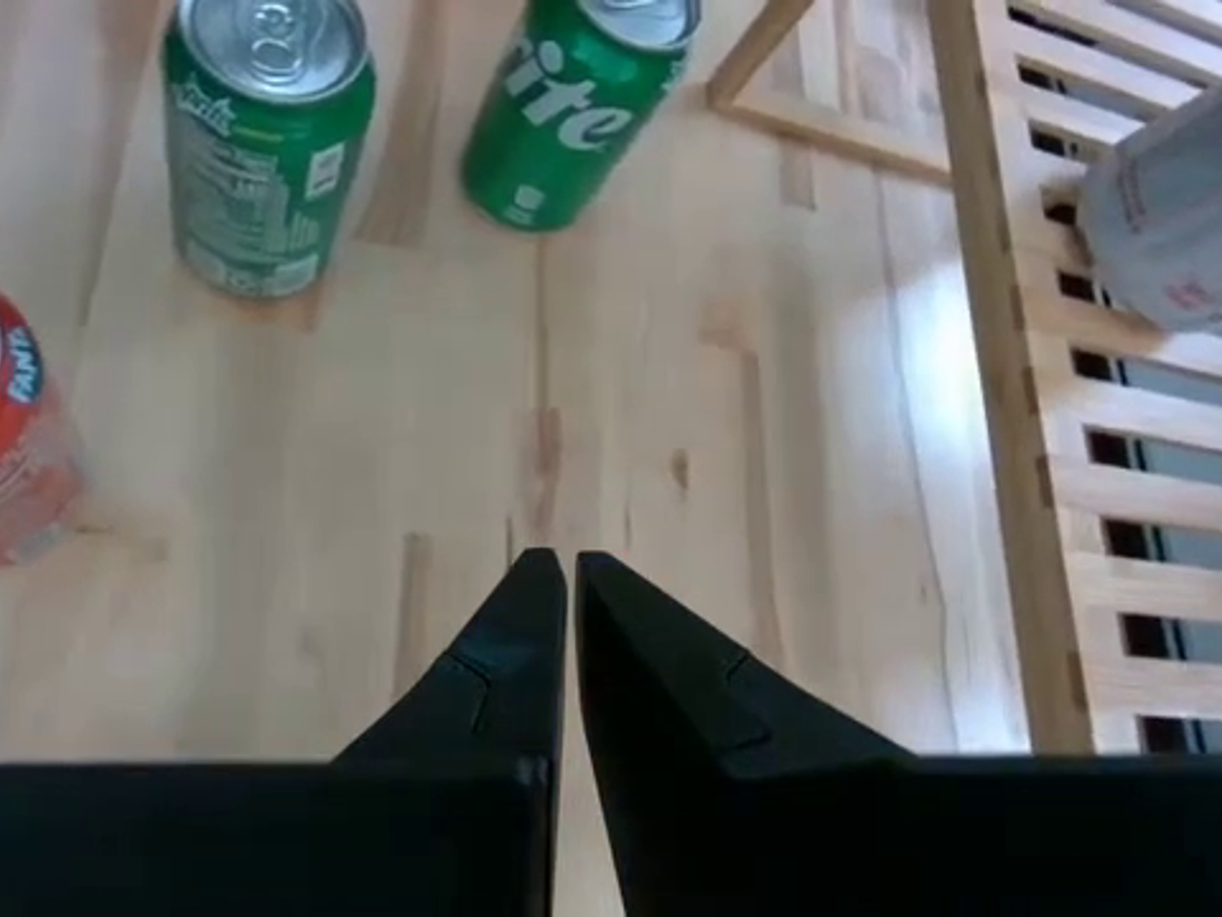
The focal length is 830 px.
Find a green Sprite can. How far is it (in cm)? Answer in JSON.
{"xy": [266, 59], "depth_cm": 23.7}
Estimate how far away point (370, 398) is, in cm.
34.8
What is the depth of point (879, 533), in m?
0.416
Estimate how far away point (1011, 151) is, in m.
0.265
